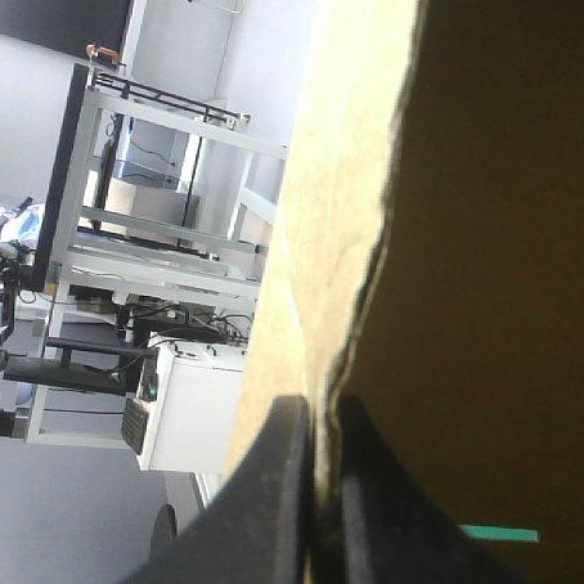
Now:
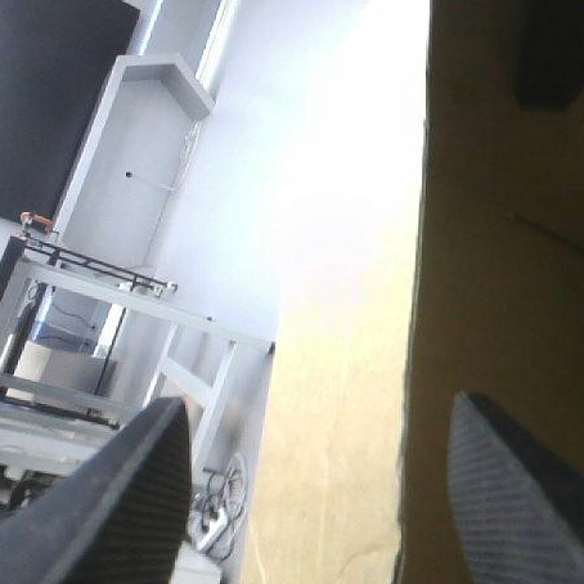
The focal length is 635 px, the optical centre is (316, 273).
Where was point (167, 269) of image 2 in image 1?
[238, 100]
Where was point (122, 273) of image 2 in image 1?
[195, 106]
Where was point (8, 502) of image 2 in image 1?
[115, 323]
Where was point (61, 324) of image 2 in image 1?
[142, 162]
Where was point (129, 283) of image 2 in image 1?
[202, 116]
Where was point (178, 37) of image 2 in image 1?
out of view
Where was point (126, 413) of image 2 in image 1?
[214, 243]
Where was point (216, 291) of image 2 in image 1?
[290, 116]
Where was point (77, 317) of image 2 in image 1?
[157, 154]
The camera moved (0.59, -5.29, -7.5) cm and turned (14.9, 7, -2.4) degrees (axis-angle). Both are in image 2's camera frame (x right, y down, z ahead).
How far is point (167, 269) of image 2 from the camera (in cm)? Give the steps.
In image 1: (238, 100)
Lens distortion: small
Without the rotation = (238, 100) rotated by (-14.9, -7, 2.4) degrees = (165, 263)
Parallax in y = 263 - 269 = -6 px, too small to triangulate
Depth ~ 469.6 cm
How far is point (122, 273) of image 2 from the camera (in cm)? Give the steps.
In image 1: (195, 106)
Lens distortion: small
Without the rotation = (195, 106) rotated by (-14.9, -7, 2.4) degrees = (121, 266)
Parallax in y = 266 - 273 = -7 px, too small to triangulate
Depth ~ 509.0 cm
